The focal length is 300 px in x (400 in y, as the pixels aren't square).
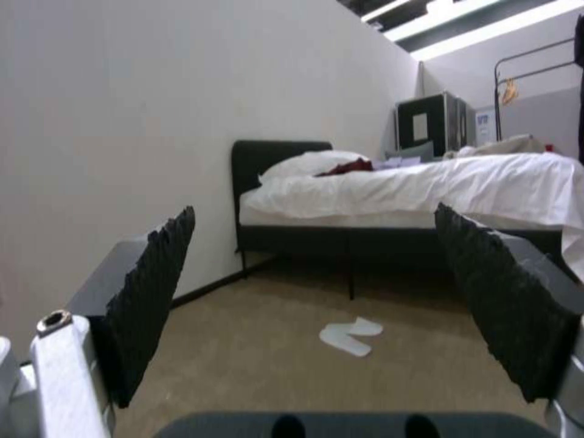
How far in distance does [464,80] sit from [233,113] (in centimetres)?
468.9

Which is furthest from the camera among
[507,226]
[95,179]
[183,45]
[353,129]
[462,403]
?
[353,129]

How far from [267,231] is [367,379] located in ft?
4.01

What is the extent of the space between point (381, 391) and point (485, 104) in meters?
5.33

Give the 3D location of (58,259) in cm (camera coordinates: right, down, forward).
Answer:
(-119.0, 15.2, 150.8)

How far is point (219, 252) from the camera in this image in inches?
89.02

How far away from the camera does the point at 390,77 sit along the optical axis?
4755mm

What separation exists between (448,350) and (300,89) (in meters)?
2.31

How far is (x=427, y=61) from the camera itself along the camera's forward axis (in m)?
5.65

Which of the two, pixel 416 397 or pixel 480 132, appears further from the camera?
pixel 480 132

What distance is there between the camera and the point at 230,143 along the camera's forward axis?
2335mm

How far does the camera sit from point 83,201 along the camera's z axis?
159.2 cm

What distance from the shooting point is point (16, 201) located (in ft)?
4.55

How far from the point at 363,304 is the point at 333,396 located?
0.71 meters

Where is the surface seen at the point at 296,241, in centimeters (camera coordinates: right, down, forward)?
(2.5, 10.8, 200.6)

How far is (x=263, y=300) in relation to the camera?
76.26 inches

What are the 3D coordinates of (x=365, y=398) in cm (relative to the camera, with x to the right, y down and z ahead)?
(24.6, 45.5, 101.2)

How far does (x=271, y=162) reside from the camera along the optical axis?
2.60m

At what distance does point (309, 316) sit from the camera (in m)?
1.63

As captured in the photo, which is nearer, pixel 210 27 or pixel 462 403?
pixel 462 403

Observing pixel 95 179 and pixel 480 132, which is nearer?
pixel 95 179

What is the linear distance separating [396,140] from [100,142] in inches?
168.16

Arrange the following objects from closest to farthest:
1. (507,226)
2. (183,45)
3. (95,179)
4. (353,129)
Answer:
(507,226)
(95,179)
(183,45)
(353,129)
